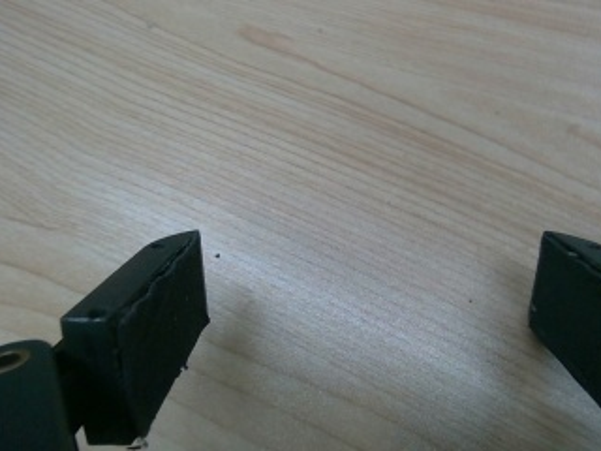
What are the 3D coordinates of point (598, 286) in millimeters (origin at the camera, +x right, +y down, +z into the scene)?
(51, 10, 65)

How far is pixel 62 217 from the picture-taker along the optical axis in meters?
0.131

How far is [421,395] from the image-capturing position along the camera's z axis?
9.7 cm

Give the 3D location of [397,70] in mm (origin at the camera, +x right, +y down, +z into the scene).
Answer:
(33, -52, 135)

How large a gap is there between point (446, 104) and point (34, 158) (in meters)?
0.136

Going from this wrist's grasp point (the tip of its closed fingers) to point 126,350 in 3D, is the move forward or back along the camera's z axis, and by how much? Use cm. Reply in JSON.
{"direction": "back", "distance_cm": 4.7}

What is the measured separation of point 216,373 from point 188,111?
85 mm

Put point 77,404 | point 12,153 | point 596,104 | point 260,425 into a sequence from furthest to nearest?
point 12,153
point 596,104
point 260,425
point 77,404

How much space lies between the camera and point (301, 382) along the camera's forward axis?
0.335 feet

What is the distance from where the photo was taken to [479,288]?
0.343 ft

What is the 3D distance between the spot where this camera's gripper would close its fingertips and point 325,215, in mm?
16

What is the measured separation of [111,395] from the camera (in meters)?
0.065

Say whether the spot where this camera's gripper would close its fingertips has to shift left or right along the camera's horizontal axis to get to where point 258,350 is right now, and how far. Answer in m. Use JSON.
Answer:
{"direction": "left", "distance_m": 0.029}

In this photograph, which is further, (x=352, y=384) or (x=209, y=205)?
(x=209, y=205)

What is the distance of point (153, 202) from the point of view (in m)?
0.129

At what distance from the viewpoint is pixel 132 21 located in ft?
0.528

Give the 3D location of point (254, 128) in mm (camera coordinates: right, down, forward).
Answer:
(-15, -31, 134)

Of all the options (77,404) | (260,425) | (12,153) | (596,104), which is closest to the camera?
(77,404)

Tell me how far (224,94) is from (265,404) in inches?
3.88

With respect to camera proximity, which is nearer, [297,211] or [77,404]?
[77,404]

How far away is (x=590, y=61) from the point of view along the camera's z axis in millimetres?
126

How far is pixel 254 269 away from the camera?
11.6 cm

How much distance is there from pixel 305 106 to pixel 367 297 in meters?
0.066

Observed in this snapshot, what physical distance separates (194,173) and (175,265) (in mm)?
57

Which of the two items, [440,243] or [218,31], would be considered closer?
[440,243]

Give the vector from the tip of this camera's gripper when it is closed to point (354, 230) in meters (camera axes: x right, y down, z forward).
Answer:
(-0.003, -0.005, 0.005)

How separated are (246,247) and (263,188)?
0.019 metres
